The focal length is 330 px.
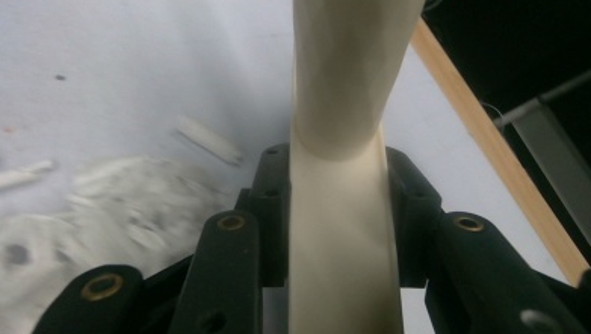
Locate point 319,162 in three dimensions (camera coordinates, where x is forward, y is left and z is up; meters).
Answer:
(0.095, -0.007, 0.001)

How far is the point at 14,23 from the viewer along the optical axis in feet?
0.46

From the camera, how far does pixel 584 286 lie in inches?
2.30

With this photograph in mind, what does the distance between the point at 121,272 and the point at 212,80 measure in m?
0.13

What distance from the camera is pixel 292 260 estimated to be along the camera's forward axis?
80mm

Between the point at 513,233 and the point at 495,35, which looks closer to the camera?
the point at 513,233

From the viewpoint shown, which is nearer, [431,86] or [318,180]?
[318,180]

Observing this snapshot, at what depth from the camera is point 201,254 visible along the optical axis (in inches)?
2.52

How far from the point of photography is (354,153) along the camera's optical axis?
9.4 cm

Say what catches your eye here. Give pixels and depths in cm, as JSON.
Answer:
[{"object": "cream handle", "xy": [348, 79], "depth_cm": 7.4}]

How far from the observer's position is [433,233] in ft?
0.25

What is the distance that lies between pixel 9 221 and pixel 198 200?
0.06 m

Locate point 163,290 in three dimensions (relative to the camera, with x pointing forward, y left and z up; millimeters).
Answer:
(67, 26, -25)

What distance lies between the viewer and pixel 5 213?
0.11m

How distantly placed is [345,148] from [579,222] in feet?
5.66

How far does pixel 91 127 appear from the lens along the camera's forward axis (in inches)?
5.40

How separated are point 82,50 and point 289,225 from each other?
0.436 feet

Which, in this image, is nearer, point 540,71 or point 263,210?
point 263,210
